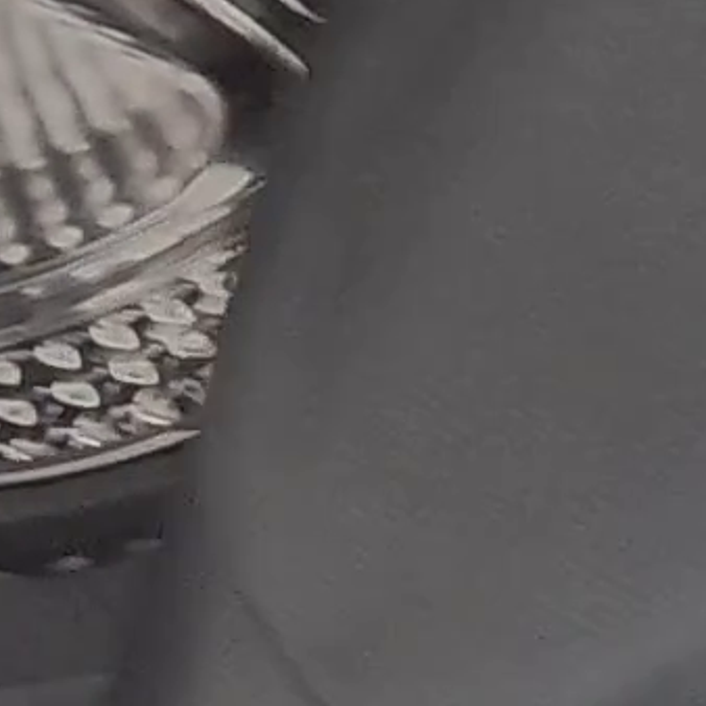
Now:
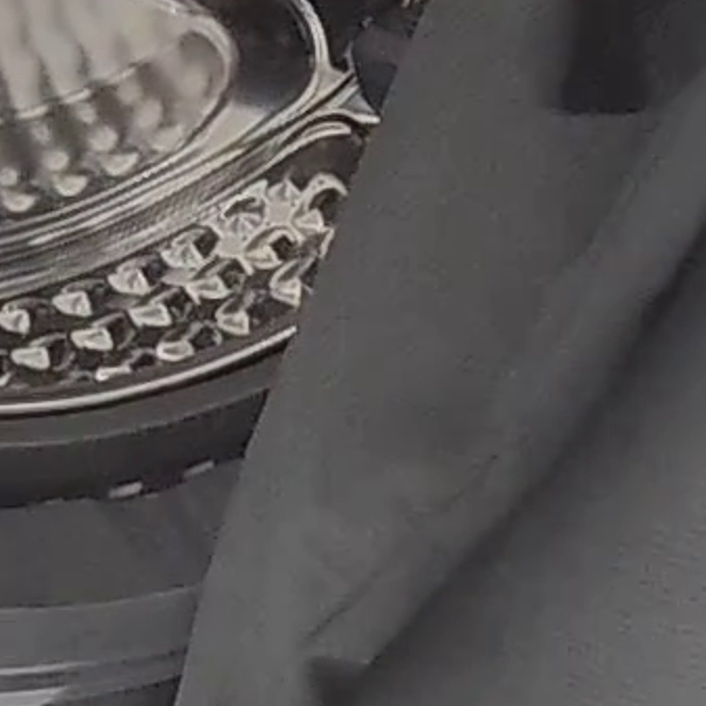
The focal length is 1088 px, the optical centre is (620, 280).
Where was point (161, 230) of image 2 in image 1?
[148, 284]
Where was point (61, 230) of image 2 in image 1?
[52, 283]
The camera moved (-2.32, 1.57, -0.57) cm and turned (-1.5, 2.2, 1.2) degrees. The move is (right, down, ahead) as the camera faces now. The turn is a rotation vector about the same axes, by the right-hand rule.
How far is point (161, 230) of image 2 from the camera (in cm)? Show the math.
Same point in image 1: (148, 284)
Lens distortion: too large to triangulate
Depth ≈ 42.9 cm
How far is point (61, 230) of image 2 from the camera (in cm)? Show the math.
Same point in image 1: (52, 283)
Lens distortion: too large to triangulate
Depth ≈ 41.2 cm
